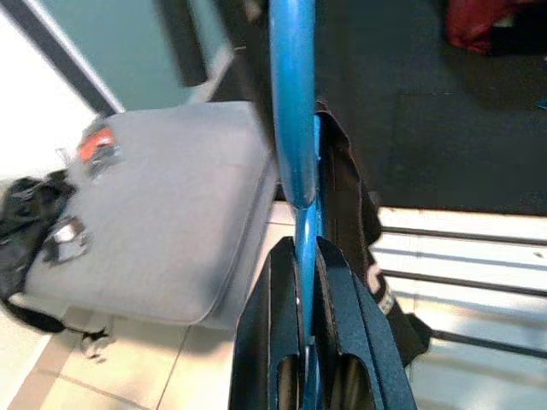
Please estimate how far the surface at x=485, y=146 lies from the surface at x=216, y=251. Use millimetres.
Roughly 832 millimetres in a straight line.
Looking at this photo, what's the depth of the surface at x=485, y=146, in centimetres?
Roughly 98.5 centimetres.
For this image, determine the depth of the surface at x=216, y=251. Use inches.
Around 24.0 inches.
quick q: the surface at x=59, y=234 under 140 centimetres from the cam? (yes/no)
Yes.
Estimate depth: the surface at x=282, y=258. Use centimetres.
About 9.0 centimetres.
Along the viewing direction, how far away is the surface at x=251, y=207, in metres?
0.678 metres or so.
